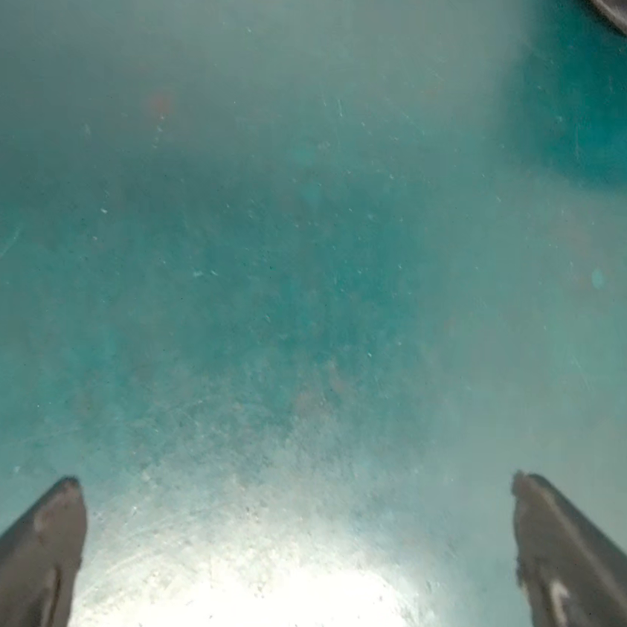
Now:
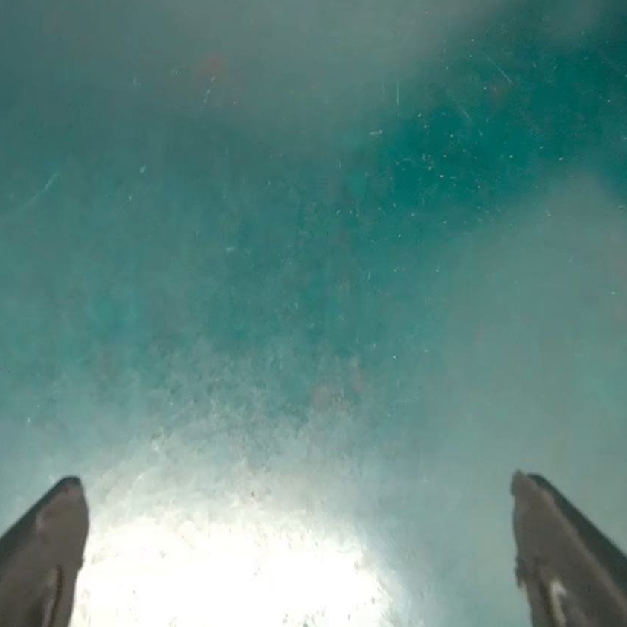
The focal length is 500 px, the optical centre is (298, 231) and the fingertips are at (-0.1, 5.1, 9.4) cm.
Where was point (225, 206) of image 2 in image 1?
[188, 233]
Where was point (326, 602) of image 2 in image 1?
[333, 607]
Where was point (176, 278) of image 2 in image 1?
[148, 309]
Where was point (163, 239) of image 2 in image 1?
[131, 274]
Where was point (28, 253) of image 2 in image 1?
out of view
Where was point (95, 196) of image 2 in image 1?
[60, 242]
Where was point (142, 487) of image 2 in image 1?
[137, 518]
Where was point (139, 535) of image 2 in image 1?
[139, 567]
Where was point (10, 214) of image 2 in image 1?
out of view
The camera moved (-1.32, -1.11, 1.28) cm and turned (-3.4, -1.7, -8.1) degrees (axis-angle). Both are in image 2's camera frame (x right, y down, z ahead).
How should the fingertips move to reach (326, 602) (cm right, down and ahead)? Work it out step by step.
Match in image 1: (333, 607)
Lens distortion: small
Corrected for the turn = (333, 607) rotated by (3.4, 1.7, 8.1) degrees = (297, 565)
Parallax in y = 565 - 602 = -37 px
Pixels from centre = 565 - 231 = 334 px
Depth = (focal length * move down - pixels from centre * move ahead) / parallax = (500 * (-1.11) - 334 * 1.28) / (-37) = (-555 - 427.52) / (-37) = -982.52 / (-37) = 26.6 cm
Right of the camera ≈ 1.5 cm
Down from the camera ≈ 18.5 cm
Offset = (right, down, depth) - fingertips = (1.5, 18.5, 26.6) - (-0.1, 5.1, 9.4) = (1.6, 13.4, 17.2) cm
Is that point where the fingertips would close? no
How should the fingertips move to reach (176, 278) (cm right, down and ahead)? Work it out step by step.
Match in image 1: (148, 309)
Lens distortion: small, but non-square pixels can throw off triangulation
Estimated depth ≈ 25.9 cm
Right of the camera = (x - centre x) * depth / focal length = (176 - 298) * 25.9 / 500 = -6.3 cm
Down from the camera = (y - centre y) * depth / focal length = (278 - 231) * 25.9 / 500 = 2.4 cm
Offset = (right, down, depth) - fingertips = (-6.3, 2.4, 25.9) - (-0.1, 5.1, 9.4) = (-6.2, -2.7, 16.5) cm
Is that point where the fingertips would close? no
